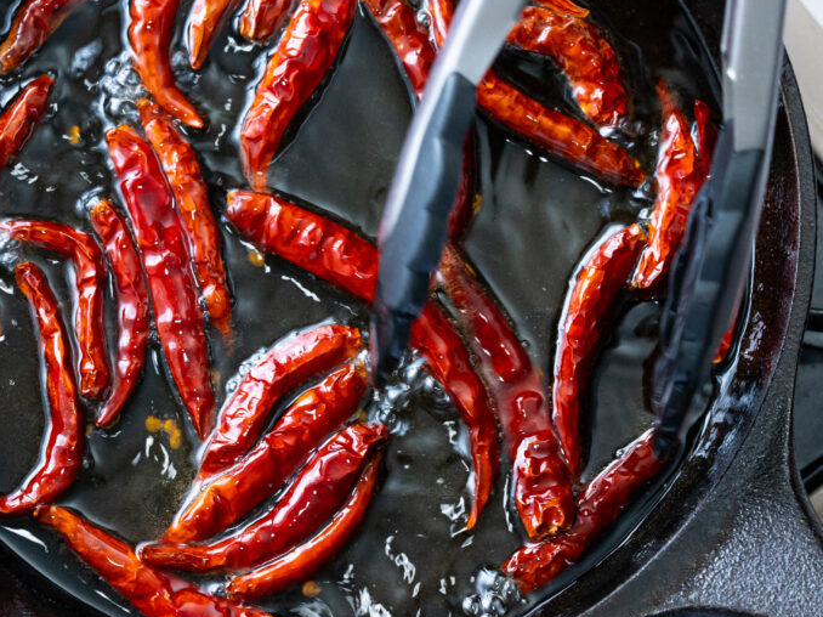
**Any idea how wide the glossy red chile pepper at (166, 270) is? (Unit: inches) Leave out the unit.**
0.4

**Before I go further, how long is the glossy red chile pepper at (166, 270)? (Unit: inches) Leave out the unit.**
3.1

